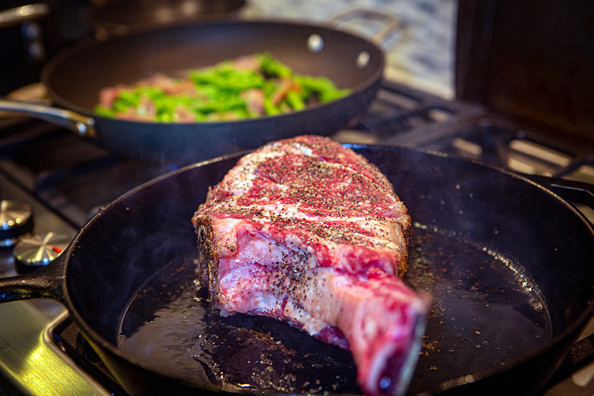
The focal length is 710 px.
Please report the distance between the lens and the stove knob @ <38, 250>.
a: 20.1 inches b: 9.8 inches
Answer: a
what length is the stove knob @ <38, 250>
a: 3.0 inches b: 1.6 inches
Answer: b
